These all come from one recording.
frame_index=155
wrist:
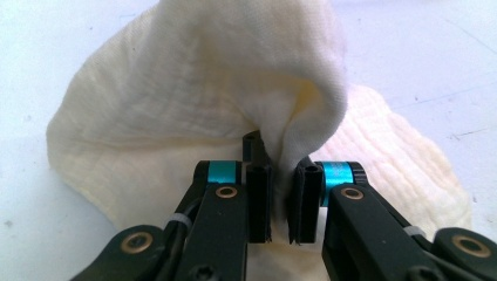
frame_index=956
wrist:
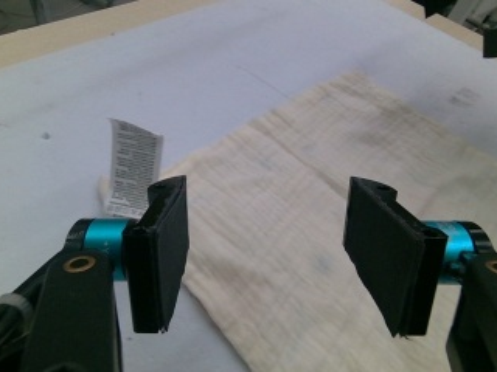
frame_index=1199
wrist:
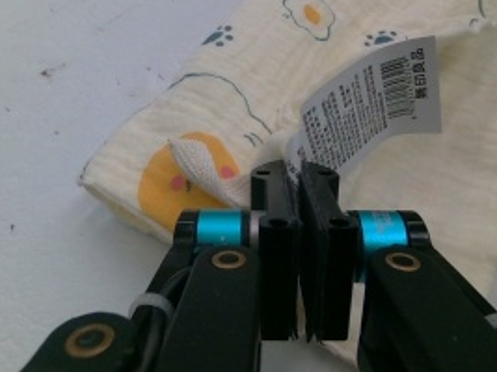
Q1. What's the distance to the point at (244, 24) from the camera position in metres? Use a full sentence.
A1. The point at (244, 24) is at a depth of 0.173 meters.

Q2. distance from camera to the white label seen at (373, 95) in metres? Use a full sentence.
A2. The camera is separated from the white label seen at (373, 95) by 0.152 meters.

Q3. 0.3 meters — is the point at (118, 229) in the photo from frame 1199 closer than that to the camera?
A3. yes

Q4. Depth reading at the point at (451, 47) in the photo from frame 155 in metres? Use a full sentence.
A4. In camera coordinates, the point at (451, 47) in the photo from frame 155 has a depth of 0.253 meters.

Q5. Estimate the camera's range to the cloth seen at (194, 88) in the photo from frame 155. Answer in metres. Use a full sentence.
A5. The z-distance from the camera to the cloth seen at (194, 88) in the photo from frame 155 is 0.100 meters.

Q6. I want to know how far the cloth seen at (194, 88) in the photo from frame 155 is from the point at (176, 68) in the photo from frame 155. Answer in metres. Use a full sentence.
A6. The direct distance between the cloth seen at (194, 88) in the photo from frame 155 and the point at (176, 68) in the photo from frame 155 works out to 0.010 meters.

